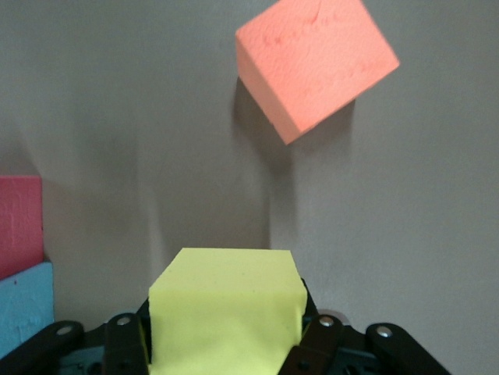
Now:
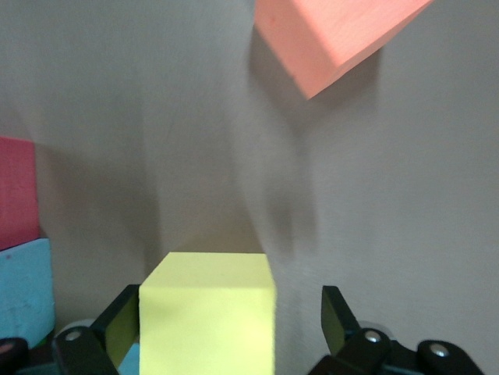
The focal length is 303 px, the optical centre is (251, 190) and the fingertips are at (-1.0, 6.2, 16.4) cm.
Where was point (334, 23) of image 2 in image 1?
[298, 96]
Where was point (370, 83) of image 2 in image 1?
[344, 131]
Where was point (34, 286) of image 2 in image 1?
[37, 306]
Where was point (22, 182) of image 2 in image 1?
[29, 213]
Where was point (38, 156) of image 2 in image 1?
[45, 190]
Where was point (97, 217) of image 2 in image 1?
[97, 240]
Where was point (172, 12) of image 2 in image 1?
[165, 65]
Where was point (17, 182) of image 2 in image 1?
[25, 213]
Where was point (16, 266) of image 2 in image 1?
[22, 290]
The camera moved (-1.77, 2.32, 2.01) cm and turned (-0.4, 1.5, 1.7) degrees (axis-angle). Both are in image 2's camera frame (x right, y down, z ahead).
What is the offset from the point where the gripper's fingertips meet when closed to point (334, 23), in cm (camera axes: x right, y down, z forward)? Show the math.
In image 1: (298, 96)
Lens distortion: small
With the camera's turn undone = (298, 96) rotated by (0.4, -1.5, -1.7) degrees = (287, 93)
Shift in y = 93 − 23 = 70 px
Pixels from centre = 93 − 190 = -97 px
Depth = (focal length × move down − pixels from centre × move ahead) ÷ shift = (303 × 2.32 − (-97) × 2.01) ÷ 70 = (702.96 − (-194.97)) ÷ 70 = 897.93 ÷ 70 = 12.8 cm
Right of the camera = (x − centre x) × depth ÷ focal length = (334 − 251) × 12.8 ÷ 303 = 3.5 cm
Down from the camera = (y − centre y) × depth ÷ focal length = (23 − 190) × 12.8 ÷ 303 = -7.1 cm
Offset = (right, down, depth) − fingertips = (3.5, -7.1, 12.8) − (-1.0, 6.2, 16.4) = (4.5, -13.3, -3.6) cm
Would the fingertips close on that exact spot? no
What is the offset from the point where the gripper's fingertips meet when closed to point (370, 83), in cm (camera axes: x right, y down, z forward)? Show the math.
In image 1: (344, 131)
Lens distortion: small
With the camera's turn undone = (344, 131) rotated by (0.4, -1.5, -1.7) degrees = (334, 127)
Shift in y = 127 − 83 = 44 px
Pixels from centre = 127 − 190 = -63 px
Depth = (focal length × move down − pixels from centre × move ahead) ÷ shift = (303 × 2.32 − (-63) × 2.01) ÷ 44 = (702.96 − (-126.63)) ÷ 44 = 829.59 ÷ 44 = 18.9 cm
Right of the camera = (x − centre x) × depth ÷ focal length = (370 − 251) × 18.9 ÷ 303 = 7.4 cm
Down from the camera = (y − centre y) × depth ÷ focal length = (83 − 190) × 18.9 ÷ 303 = -6.7 cm
Offset = (right, down, depth) − fingertips = (7.4, -6.7, 18.9) − (-1.0, 6.2, 16.4) = (8.4, -12.9, 2.5) cm
Would the fingertips close on that exact spot? no
